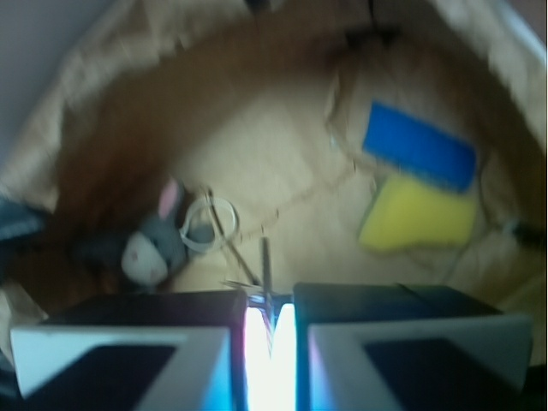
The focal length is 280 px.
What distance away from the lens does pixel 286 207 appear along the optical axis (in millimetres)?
199

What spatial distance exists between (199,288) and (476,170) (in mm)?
196

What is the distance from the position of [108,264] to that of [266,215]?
0.107 m

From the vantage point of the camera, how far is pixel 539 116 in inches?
3.03

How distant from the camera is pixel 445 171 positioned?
16.2 cm

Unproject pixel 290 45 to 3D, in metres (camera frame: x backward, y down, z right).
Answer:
(-0.179, -0.106, 0.019)

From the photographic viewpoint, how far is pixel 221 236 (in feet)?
0.653

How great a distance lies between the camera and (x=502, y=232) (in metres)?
0.152

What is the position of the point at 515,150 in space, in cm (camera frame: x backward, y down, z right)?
(-14.0, -3.2, 13.6)

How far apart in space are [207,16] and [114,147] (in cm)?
9.9

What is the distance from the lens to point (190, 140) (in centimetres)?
20.1

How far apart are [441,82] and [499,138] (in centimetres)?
4.8

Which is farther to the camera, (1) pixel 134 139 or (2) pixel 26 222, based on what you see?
(1) pixel 134 139

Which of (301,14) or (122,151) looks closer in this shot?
(301,14)

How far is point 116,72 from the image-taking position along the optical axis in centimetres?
11.8

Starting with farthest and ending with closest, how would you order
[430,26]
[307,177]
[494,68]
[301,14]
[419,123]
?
1. [307,177]
2. [419,123]
3. [301,14]
4. [430,26]
5. [494,68]

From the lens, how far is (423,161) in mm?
164

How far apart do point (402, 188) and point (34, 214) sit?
0.586ft

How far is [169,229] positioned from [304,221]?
0.091 meters

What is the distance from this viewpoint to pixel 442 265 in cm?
17.9

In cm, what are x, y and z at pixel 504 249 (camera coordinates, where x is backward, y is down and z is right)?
(-15.1, 2.3, 14.0)

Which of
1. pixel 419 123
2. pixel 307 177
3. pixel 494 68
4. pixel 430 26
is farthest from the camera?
pixel 307 177

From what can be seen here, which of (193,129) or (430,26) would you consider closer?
(430,26)
